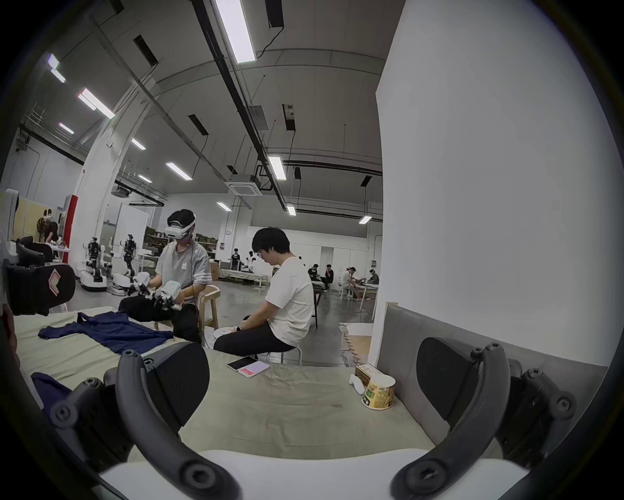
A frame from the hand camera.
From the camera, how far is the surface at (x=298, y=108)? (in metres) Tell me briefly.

The depth is 4.26 m.

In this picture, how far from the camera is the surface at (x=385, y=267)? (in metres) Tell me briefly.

Roughly 1.27 m from the viewpoint.

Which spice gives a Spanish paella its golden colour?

Saffron

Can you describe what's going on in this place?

Two people sit near a cloth-covered surface in a large indoor workspace, one of them wearing a white headset and holding devices. Robot-like machines stand behind them on the left, and more people are seated further back. Long bright lights hang from the high ceiling.

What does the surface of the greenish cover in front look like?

It's a plain fabric with some soft wrinkles and creases.

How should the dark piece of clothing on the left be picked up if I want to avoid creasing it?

Lift it gently by both shoulders and let it hang loose rather than bunching it up.

